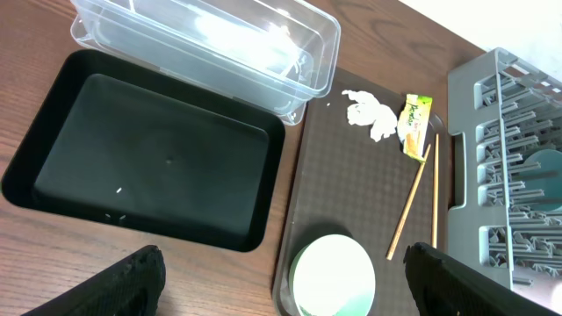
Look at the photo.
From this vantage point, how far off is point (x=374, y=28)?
Approximately 57.1 centimeters.

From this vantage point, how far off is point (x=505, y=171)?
Approximately 45.7 centimeters.

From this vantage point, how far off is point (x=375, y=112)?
Approximately 49.9 centimeters.

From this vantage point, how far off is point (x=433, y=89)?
Approximately 59.3 centimeters.

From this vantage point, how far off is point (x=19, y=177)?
Approximately 29.7 centimeters.

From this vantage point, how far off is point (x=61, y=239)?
Approximately 30.8 centimeters.

